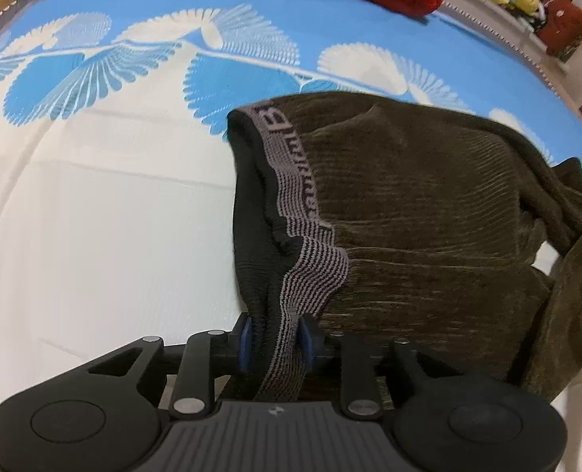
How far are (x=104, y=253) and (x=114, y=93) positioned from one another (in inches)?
7.53

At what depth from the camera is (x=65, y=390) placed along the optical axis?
0.050m

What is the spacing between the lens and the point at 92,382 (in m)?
0.057

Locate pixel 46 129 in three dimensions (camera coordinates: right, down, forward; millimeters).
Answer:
(-255, -117, 221)

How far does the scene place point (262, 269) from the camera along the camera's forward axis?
168 mm

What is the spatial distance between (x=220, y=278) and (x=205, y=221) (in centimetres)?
4.6

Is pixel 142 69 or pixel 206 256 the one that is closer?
pixel 206 256

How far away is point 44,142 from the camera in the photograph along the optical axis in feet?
0.701

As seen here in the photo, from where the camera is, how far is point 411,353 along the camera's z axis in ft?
0.271

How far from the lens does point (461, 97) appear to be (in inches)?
16.32

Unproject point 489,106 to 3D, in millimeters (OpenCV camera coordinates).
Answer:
(378, -250, 436)

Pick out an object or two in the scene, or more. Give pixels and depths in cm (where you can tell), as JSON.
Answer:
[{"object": "grey striped waistband", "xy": [307, 236]}, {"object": "bed sheet", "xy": [107, 220], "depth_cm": 20.0}]

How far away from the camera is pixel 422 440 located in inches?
1.81

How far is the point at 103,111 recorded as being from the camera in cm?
24.4

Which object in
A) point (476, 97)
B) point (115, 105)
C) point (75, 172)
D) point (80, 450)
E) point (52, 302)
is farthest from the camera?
point (476, 97)

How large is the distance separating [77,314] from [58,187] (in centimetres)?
11.7

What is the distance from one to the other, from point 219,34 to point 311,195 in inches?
12.38

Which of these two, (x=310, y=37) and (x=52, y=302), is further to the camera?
(x=310, y=37)
